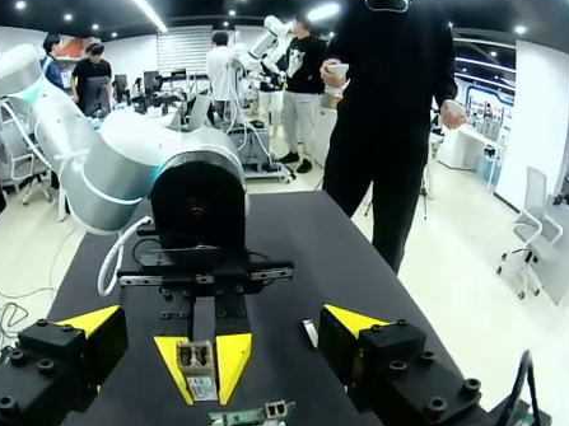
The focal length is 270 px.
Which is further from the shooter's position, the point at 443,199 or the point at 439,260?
the point at 443,199

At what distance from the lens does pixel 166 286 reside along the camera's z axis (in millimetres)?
183

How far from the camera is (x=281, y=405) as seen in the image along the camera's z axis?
155mm

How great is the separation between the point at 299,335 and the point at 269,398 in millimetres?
116

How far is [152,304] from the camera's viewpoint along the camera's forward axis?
15.61 inches

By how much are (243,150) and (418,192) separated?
1.868m

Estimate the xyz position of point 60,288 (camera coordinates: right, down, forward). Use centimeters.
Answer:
(-42.6, 15.0, 37.3)

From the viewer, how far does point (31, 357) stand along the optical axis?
0.139ft

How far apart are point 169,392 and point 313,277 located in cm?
32.1

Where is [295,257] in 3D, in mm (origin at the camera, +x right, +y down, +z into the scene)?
(25, 90, 547)

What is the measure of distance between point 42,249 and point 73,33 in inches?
211.83

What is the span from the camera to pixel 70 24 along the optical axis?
3.047 meters

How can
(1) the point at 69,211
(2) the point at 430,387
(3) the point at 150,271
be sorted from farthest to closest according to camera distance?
(1) the point at 69,211
(3) the point at 150,271
(2) the point at 430,387

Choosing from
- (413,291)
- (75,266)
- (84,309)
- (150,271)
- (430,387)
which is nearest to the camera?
(430,387)

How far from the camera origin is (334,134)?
3.407 ft

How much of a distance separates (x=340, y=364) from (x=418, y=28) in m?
0.995

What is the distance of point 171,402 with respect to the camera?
0.259m

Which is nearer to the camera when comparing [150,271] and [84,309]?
[150,271]

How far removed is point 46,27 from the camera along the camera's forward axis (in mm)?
2648

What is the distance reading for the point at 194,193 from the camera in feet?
0.619

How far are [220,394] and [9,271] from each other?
2.259m

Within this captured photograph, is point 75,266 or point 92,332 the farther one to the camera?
point 75,266

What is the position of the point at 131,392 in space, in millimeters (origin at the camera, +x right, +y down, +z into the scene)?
(-189, 242, 255)
